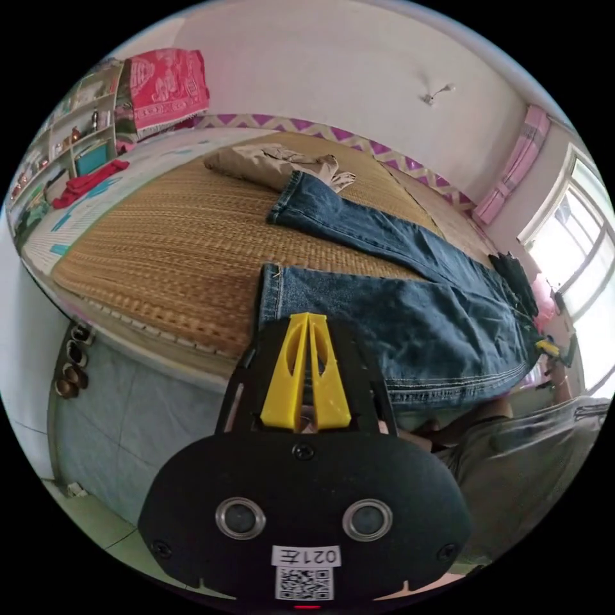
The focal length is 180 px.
Which one is less deep in the scene, the spot at pixel (x=303, y=243) or the spot at pixel (x=220, y=179)? Reply in plain English. Looking at the spot at pixel (x=303, y=243) and the spot at pixel (x=220, y=179), what sits nearer the lens is the spot at pixel (x=303, y=243).
Could you figure out which of the spot at pixel (x=204, y=213) and the spot at pixel (x=168, y=241) is farther away? Reply in plain English. Out of the spot at pixel (x=204, y=213) and the spot at pixel (x=168, y=241), the one further from the camera is the spot at pixel (x=204, y=213).
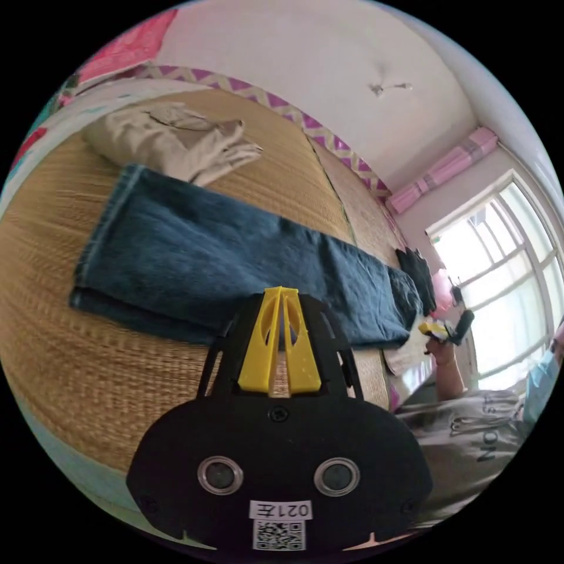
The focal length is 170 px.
Which one is less deep in the scene, the spot at pixel (x=137, y=287) or the spot at pixel (x=390, y=206)? Reply in plain English. Looking at the spot at pixel (x=137, y=287) and the spot at pixel (x=390, y=206), what sits nearer the lens is the spot at pixel (x=137, y=287).
Could you figure out which of the spot at pixel (x=145, y=232) and the spot at pixel (x=221, y=149) is farther away? Reply in plain English. Out of the spot at pixel (x=145, y=232) and the spot at pixel (x=221, y=149), the one further from the camera is the spot at pixel (x=221, y=149).
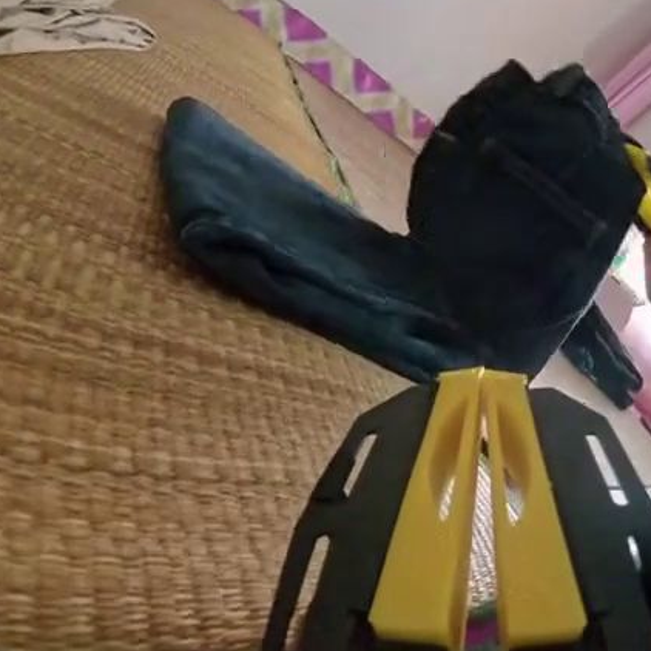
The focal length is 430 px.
Which one is less deep in the scene, the spot at pixel (x=153, y=494) or the spot at pixel (x=644, y=327)? Reply in plain English. Looking at the spot at pixel (x=153, y=494) and the spot at pixel (x=644, y=327), what sits nearer the lens is the spot at pixel (x=153, y=494).
Could you figure out which of the spot at pixel (x=107, y=372) and the spot at pixel (x=377, y=6) is farther away? Reply in plain English. Out of the spot at pixel (x=107, y=372) and the spot at pixel (x=377, y=6), the one further from the camera is the spot at pixel (x=377, y=6).
